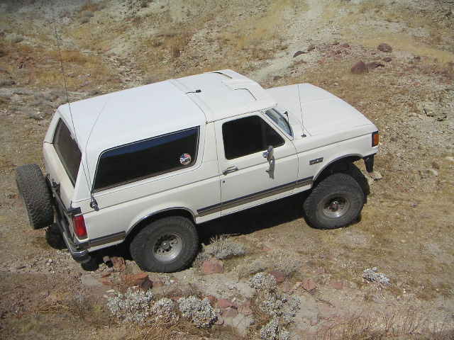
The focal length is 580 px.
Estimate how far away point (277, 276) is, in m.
7.494
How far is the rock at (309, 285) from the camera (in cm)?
741.6
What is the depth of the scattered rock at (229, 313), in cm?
708.8
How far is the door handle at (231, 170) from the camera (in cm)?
738.4
